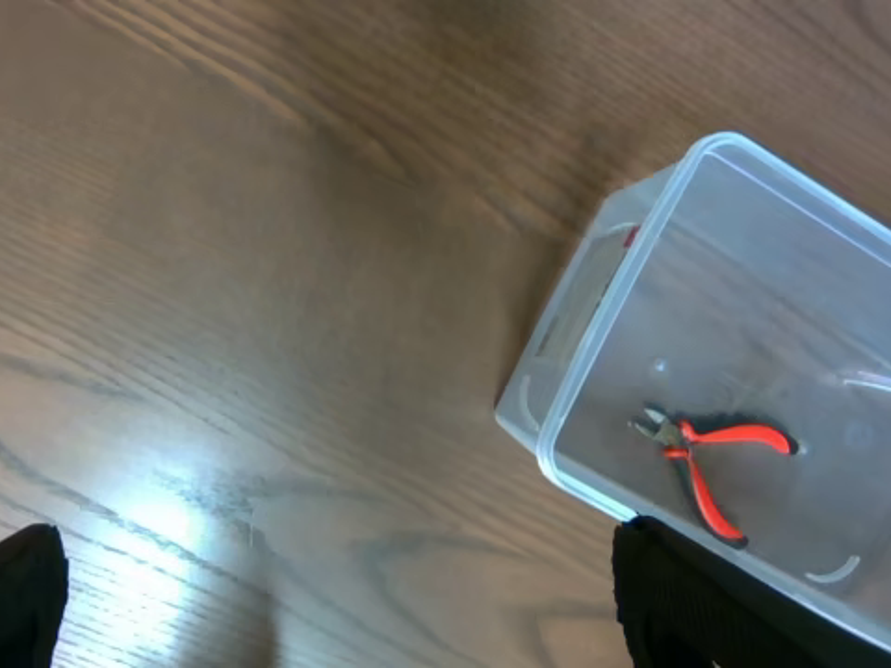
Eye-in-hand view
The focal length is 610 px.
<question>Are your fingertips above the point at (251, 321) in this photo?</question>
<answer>No</answer>
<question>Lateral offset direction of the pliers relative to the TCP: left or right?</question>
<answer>Right</answer>
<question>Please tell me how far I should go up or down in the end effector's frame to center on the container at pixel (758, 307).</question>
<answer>Down 8.3 centimeters</answer>
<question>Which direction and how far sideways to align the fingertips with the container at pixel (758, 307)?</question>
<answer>Right 25.8 centimeters</answer>
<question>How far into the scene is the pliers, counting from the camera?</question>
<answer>~38.4 centimeters</answer>
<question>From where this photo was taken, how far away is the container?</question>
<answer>~38.8 centimeters</answer>
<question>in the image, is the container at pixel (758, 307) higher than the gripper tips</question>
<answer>Yes</answer>
